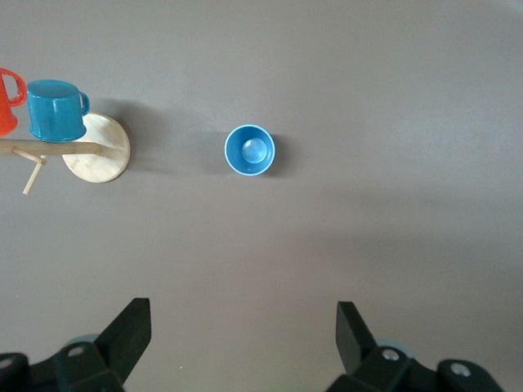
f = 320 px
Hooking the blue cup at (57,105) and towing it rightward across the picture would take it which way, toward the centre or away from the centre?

toward the centre

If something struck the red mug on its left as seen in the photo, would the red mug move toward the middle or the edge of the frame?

the middle

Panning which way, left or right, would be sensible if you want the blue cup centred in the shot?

left

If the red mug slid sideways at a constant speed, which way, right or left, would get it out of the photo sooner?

left

